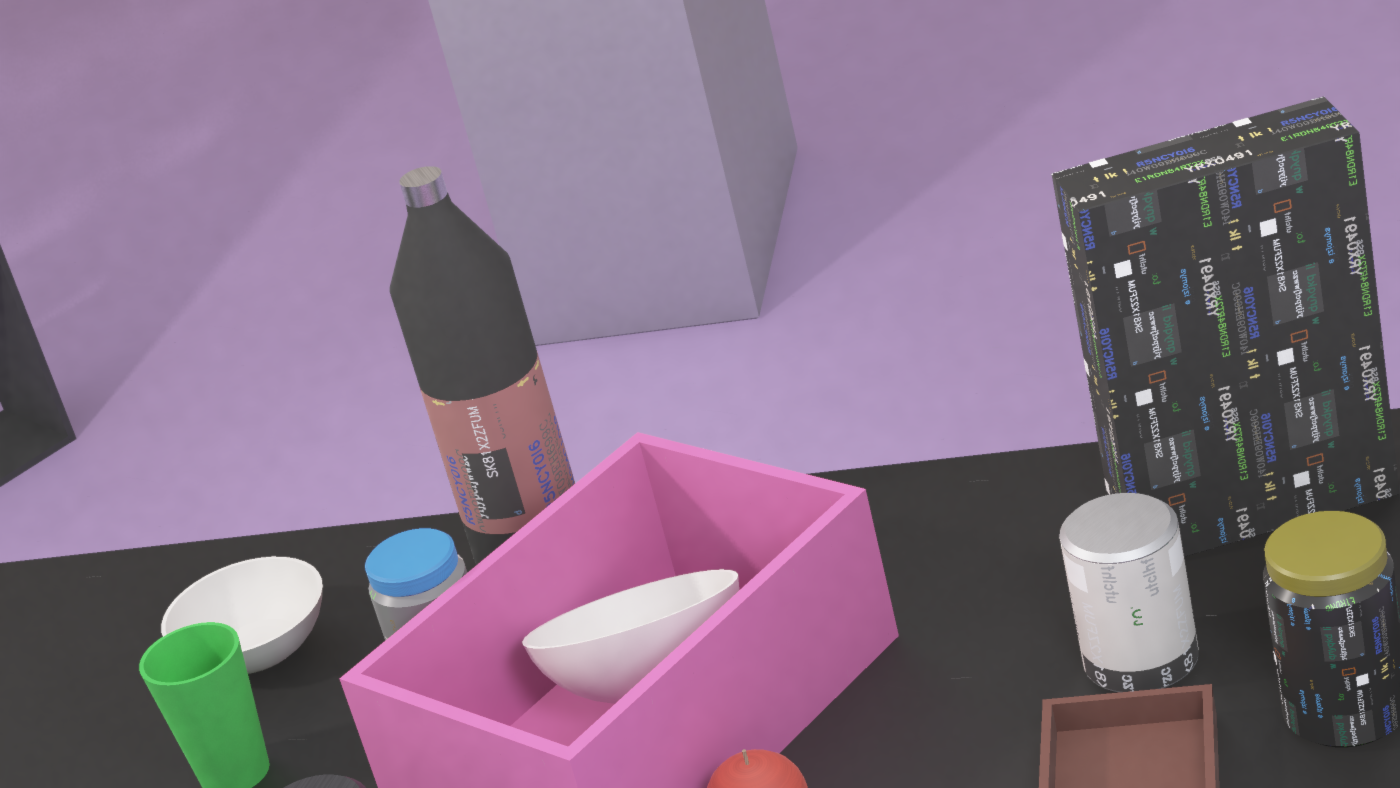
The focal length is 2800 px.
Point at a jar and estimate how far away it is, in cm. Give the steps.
Position in the image: (1334, 628)
Edges: (1319, 512), (1353, 746)
Apparent size = sqrt((1353 - 1319)**2 + (746 - 512)**2) = 236 px
True size ~ 14.2 cm
Distance = focal length * true size / apparent size = 2800 * 14.2 / 236 = 168.5 cm
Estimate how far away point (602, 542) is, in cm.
193.2
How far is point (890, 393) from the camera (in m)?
3.341
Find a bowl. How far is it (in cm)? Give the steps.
Position in the image: (629, 649)
Edges: (549, 678), (738, 584)
Apparent size = sqrt((738 - 549)**2 + (678 - 584)**2) = 211 px
True size ~ 13.7 cm
Distance = focal length * true size / apparent size = 2800 * 13.7 / 211 = 181.8 cm
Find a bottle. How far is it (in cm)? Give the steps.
Position in the image: (476, 367)
Edges: (416, 376), (533, 339)
Apparent size = sqrt((533 - 416)**2 + (376 - 339)**2) = 123 px
True size ~ 8.7 cm
Distance = focal length * true size / apparent size = 2800 * 8.7 / 123 = 198.0 cm
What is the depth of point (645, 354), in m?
3.553
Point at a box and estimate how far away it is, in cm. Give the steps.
Position in the image: (1233, 322)
Edges: (1083, 356), (1378, 304)
Apparent size = sqrt((1378 - 1083)**2 + (356 - 304)**2) = 300 px
True size ~ 19.4 cm
Distance = focal length * true size / apparent size = 2800 * 19.4 / 300 = 181.1 cm
